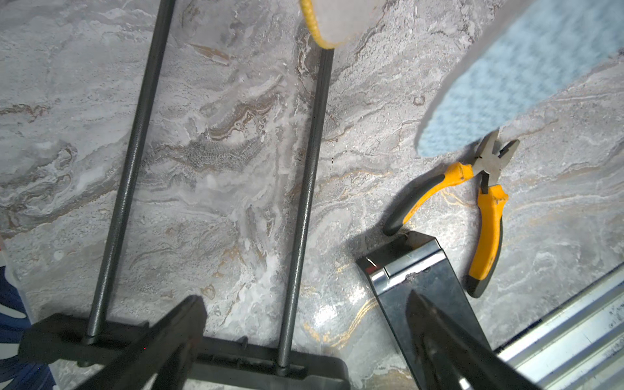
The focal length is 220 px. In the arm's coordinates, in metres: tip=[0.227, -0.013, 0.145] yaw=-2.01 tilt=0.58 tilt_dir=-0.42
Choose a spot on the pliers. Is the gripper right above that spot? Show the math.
Pliers: pixel (492, 159)
Spot straight below the gripper: (309, 250)
Offset right in the image: about 0.189 m
Offset up in the image: about 0.088 m
Image right, in the arm's axes = (cos(yaw), sin(yaw)) = (cos(-2.01), sin(-2.01)) = (-0.425, -0.905)
Image up, in the arm's axes = (-sin(yaw), cos(yaw)) = (0.905, -0.425)
Move = offset right * image right + offset up * image up = 0.189 * (-0.425, -0.905) + 0.088 * (0.905, -0.425) = (-0.001, -0.208) m
Goal = tip + move = (0.227, -0.013) + (-0.001, -0.208) = (0.226, -0.221) m
Length of the move = sqrt((-0.001)^2 + (-0.208)^2) = 0.208 m
Lined up (within 0.02 m)? 0.208 >= 0.02, so no
